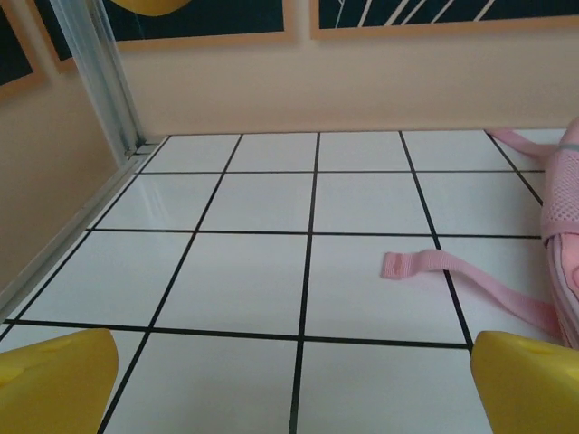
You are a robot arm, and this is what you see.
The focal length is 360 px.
Which is at a greater distance from the camera, point (140,22) or point (99,247)? Reply in plain English.
From the camera's viewpoint, the farther of point (140,22) and point (99,247) is point (140,22).
